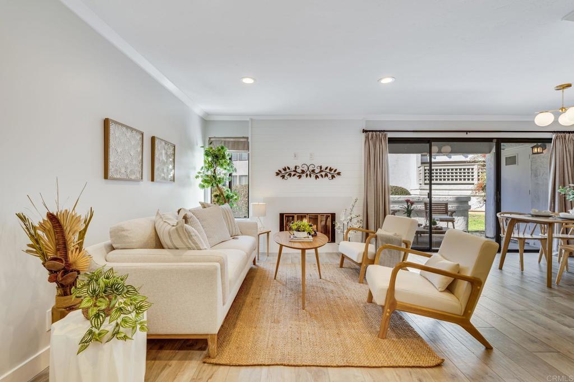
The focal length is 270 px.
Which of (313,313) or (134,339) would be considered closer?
(134,339)

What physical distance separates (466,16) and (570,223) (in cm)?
323

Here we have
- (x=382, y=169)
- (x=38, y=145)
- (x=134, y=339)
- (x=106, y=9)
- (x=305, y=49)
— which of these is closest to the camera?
(x=134, y=339)

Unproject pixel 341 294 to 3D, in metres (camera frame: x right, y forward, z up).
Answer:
(0.60, 2.91, -1.13)

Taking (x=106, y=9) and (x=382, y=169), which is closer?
(x=106, y=9)

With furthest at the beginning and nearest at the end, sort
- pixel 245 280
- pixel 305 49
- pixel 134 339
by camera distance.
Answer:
pixel 245 280 → pixel 305 49 → pixel 134 339

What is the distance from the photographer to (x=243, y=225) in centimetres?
395

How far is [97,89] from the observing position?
86.8 inches

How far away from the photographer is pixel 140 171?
9.27 feet

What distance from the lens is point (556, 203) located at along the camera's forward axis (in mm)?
4742

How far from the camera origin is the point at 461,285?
2.01m

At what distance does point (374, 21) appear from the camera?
7.02 ft

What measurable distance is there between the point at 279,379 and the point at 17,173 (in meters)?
1.99

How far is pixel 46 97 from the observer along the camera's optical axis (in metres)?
1.73

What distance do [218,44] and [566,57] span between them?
136 inches

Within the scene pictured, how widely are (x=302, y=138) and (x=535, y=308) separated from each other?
3850 mm

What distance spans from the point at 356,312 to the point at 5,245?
8.49 ft

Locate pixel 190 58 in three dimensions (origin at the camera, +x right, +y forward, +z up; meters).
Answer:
(-1.01, 2.78, 1.38)

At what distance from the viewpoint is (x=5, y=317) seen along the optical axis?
1506mm

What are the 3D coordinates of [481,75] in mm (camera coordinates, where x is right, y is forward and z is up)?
(2282, 3137, 1360)

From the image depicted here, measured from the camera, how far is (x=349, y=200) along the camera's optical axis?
5.00 m

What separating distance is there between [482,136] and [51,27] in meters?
6.14
